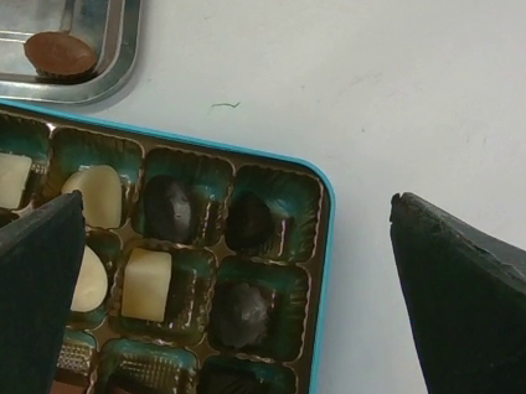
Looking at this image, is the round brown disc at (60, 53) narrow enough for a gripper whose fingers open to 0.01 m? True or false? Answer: false
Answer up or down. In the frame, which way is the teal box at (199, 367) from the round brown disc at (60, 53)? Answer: down
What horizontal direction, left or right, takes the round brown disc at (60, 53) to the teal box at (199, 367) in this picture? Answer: right
